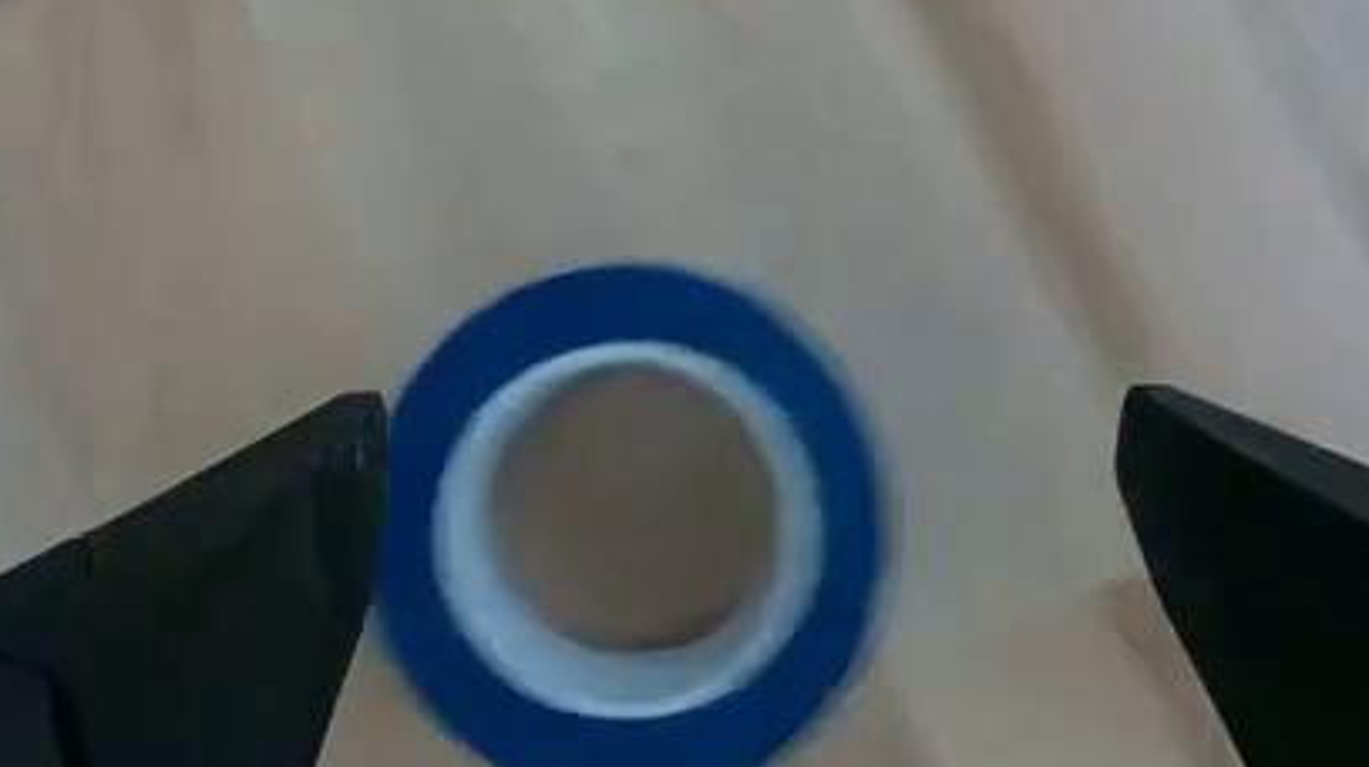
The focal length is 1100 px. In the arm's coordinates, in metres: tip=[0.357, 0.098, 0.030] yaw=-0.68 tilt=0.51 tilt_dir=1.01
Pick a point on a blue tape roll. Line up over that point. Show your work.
Blue tape roll: pixel (660, 755)
Going straight down, the gripper lands at: (783, 448)
Gap right in the picture: about -0.014 m
Gap up in the picture: about -0.035 m
Picture right, in the arm's axes = (cos(yaw), sin(yaw)) = (cos(-0.68), sin(-0.68)) = (0.778, -0.629)
Picture up, in the arm's axes = (-sin(yaw), cos(yaw)) = (0.629, 0.778)
Move = gap right * picture right + gap up * picture up = -0.014 * (0.778, -0.629) + (-0.035) * (0.629, 0.778) = (-0.033, -0.018) m
New position = tip + move = (0.357, 0.098) + (-0.033, -0.018) = (0.324, 0.080) m
Distance to move = sqrt((-0.033)^2 + (-0.018)^2) = 0.038 m
Lined up before moving (within 0.02 m)? 0.038 >= 0.02, so no
